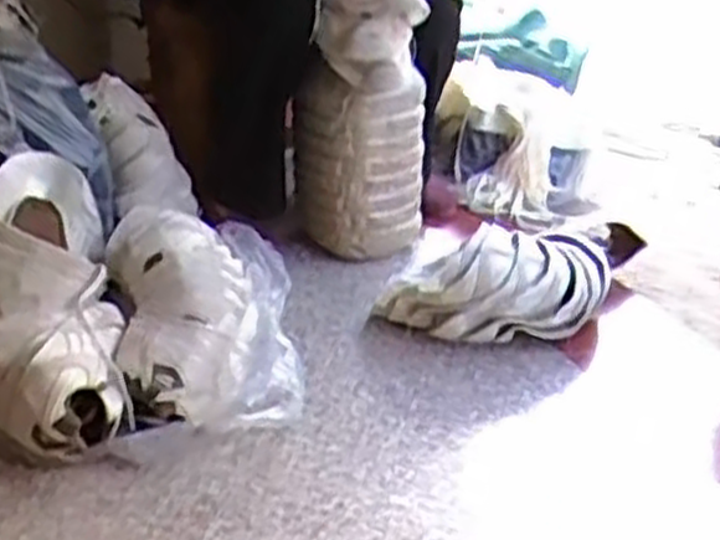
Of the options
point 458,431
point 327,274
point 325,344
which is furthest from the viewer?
point 327,274

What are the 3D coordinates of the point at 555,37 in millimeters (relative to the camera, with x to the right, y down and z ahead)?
(502, -597, 2506)

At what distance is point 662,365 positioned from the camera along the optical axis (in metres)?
1.465

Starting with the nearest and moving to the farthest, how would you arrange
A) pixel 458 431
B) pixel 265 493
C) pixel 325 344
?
pixel 265 493
pixel 458 431
pixel 325 344

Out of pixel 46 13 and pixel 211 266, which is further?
pixel 46 13

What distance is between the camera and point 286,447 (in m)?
1.204

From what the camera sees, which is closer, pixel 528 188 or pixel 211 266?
pixel 211 266

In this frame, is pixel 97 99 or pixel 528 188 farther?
pixel 528 188

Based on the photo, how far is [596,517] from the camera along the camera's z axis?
1138 millimetres

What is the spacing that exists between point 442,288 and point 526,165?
0.612 meters

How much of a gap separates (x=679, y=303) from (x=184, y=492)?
95.2cm

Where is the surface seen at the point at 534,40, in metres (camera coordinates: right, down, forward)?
(0.428, -0.564, 2.396)

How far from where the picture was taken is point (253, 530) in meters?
1.073

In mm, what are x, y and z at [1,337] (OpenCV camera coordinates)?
(-412, 77, 1163)

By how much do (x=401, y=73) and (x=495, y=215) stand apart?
1.617 feet

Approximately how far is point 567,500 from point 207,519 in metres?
0.418

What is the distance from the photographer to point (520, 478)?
1.199 m

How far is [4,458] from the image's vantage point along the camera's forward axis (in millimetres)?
1162

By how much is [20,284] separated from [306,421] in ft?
1.260

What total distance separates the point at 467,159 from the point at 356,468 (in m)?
0.931

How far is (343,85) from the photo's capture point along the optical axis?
1488 millimetres

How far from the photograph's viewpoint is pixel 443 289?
1384 millimetres

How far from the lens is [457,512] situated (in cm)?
112.3
